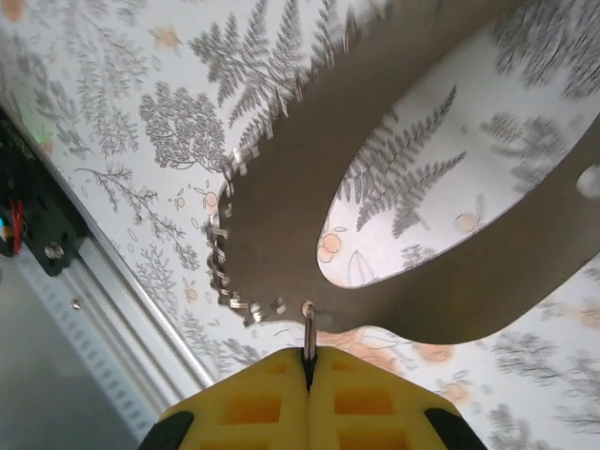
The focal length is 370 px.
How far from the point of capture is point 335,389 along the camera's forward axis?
6.9cm

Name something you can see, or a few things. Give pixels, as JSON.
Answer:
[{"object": "thin key blade", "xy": [308, 332]}, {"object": "keyring", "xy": [282, 216]}]

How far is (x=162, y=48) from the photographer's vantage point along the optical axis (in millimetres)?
220

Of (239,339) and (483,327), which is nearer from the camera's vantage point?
(483,327)

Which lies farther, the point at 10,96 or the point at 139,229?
the point at 10,96

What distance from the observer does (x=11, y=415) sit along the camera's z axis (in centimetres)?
37.3

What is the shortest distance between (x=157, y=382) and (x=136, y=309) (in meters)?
0.06

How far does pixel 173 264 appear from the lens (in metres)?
0.26

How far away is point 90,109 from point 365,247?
21.6cm

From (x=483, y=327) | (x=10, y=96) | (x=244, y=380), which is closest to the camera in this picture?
(x=244, y=380)

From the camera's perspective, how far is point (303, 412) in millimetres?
63

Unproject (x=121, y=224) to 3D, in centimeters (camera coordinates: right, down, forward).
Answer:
(-13.2, -0.1, 27.5)

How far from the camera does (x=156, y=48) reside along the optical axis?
0.22 m

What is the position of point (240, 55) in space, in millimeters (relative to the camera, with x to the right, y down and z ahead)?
(-32, -90, 198)

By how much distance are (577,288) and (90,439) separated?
0.43 metres

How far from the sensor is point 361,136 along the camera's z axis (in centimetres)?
17.4

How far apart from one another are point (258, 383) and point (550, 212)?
139 millimetres

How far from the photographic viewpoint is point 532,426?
173 millimetres
